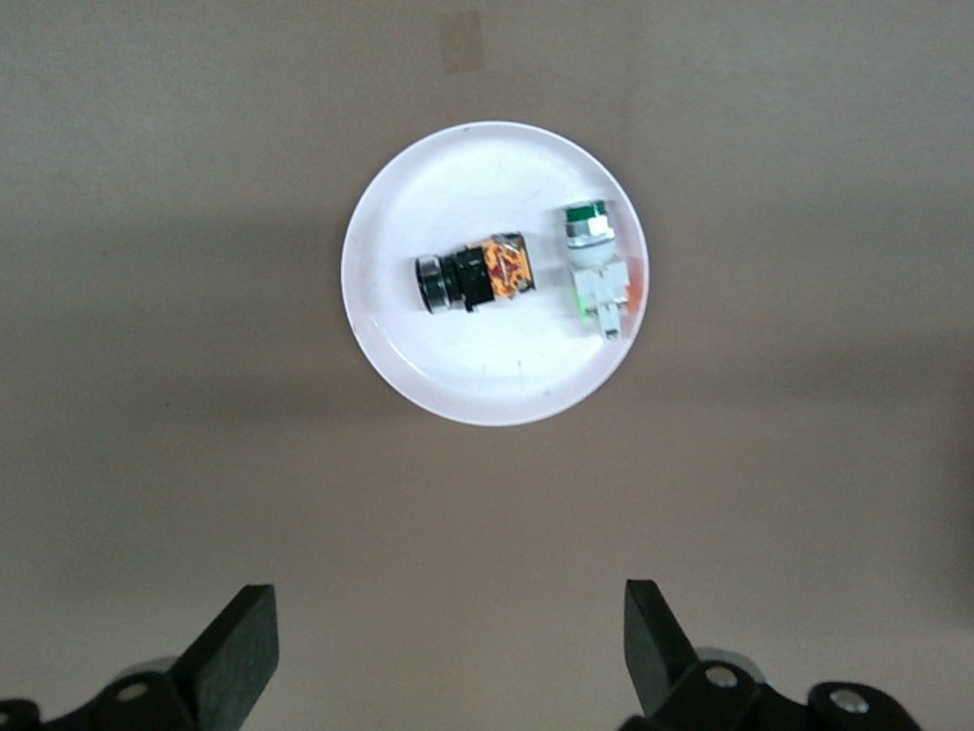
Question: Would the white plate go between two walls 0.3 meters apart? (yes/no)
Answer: yes

